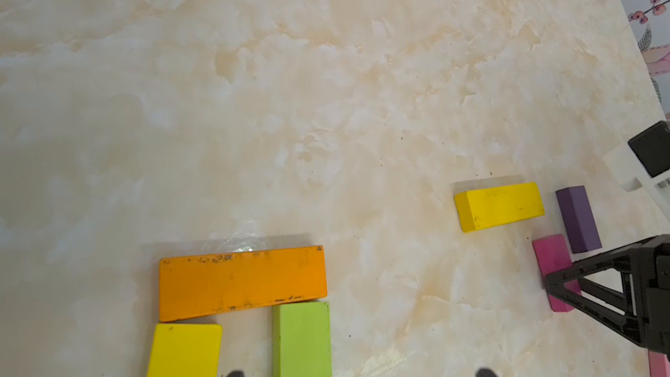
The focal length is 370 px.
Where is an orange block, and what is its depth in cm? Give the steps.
Position in the image: (240, 283)
Edge pixels: (159, 290), (326, 275)
Size in the image = sqrt((326 - 159)**2 + (290 - 275)**2) = 168 px
Real size ~ 8.6 cm
Depth = focal length * real size / size in the image = 370 * 8.6 / 168 = 18.9 cm
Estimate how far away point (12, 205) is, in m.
0.168
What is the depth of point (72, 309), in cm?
16.9
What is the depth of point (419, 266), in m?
0.270
